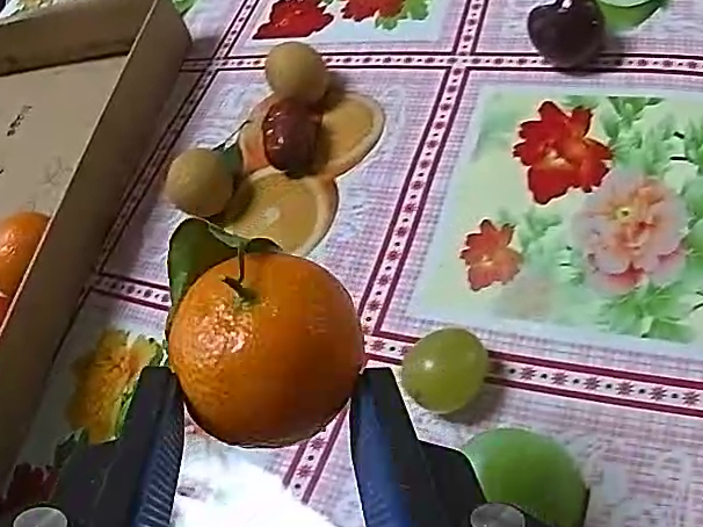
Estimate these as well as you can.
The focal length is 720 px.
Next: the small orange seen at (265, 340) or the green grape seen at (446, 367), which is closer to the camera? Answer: The small orange.
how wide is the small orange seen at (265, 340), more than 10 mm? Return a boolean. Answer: True
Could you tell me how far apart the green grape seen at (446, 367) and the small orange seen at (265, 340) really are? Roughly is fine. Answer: 9 cm.
